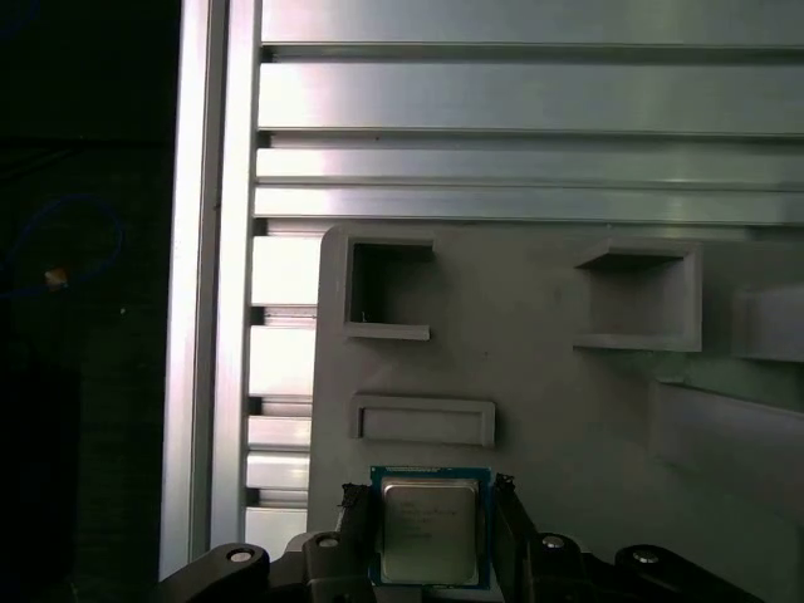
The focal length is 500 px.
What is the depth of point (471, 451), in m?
0.210
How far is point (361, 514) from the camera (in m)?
0.132
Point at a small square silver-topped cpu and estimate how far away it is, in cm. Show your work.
Position in the image: (429, 514)
Endpoints: (384, 530), (477, 532)
Span in pixels = sqrt((477 - 384)**2 + (532 - 530)**2) = 93 px
Physical span ~ 2.8 cm
Distance from the camera = focal length * physical span / span in pixels = 500 * 2.8 / 93 = 15.1 cm
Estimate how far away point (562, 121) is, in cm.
22.2
